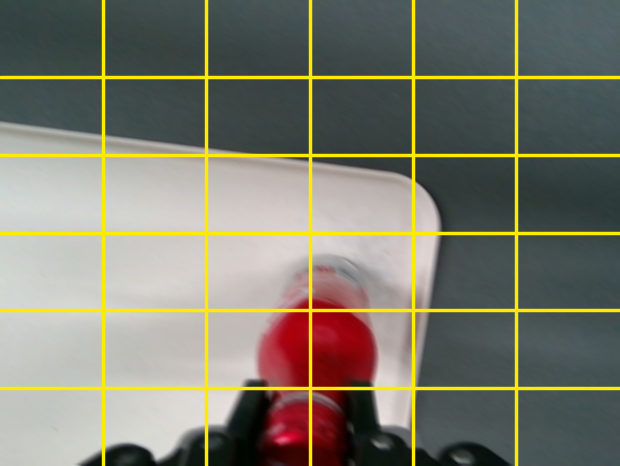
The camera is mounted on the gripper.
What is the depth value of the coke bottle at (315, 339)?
approx. 168 mm
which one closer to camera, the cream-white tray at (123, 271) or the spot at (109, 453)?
the spot at (109, 453)
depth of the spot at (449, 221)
approx. 299 mm
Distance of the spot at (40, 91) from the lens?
approx. 312 mm
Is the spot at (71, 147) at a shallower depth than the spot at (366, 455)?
no
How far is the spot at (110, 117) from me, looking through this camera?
approx. 310 mm
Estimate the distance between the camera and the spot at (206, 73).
approx. 304 mm
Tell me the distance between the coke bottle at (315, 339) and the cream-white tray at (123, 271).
approx. 196 mm
